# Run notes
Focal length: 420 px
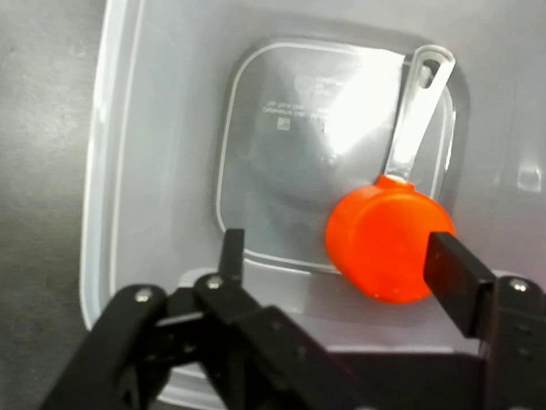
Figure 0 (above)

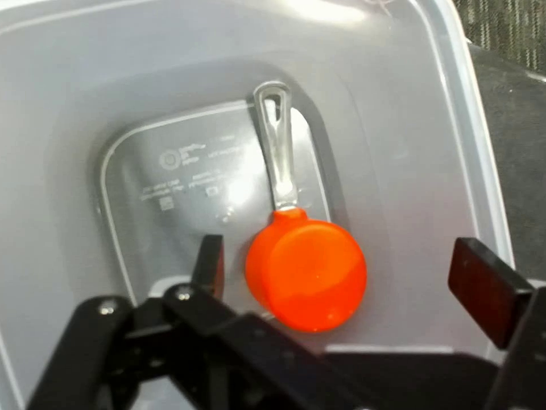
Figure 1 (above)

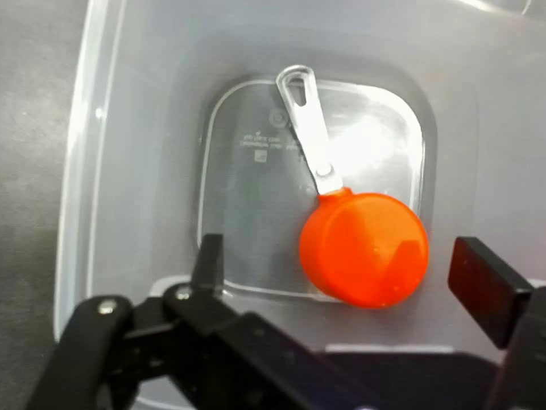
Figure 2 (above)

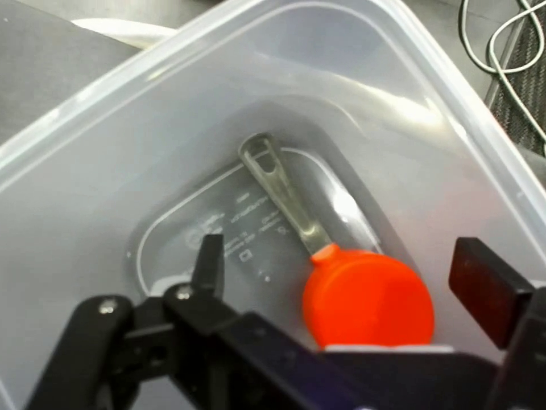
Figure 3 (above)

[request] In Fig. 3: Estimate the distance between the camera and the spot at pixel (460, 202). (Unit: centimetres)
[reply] 20.7 centimeters
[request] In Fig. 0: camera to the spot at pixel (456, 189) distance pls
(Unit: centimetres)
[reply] 22.0 centimeters
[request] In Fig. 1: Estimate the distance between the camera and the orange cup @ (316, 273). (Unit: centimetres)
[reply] 19.6 centimeters
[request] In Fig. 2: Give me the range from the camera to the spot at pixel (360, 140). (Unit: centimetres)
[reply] 22.4 centimeters
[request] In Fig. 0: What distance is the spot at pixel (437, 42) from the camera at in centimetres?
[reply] 21.3 centimeters
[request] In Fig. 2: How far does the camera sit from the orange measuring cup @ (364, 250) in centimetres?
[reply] 17.8 centimeters
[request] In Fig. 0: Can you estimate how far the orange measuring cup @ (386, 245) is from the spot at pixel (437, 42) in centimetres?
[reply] 10.9 centimeters
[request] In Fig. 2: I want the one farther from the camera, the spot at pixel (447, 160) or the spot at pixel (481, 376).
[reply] the spot at pixel (447, 160)
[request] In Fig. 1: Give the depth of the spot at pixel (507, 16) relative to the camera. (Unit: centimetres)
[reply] 127.5 centimeters
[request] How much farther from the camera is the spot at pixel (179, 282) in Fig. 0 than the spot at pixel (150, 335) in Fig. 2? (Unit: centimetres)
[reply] 11.4 centimeters
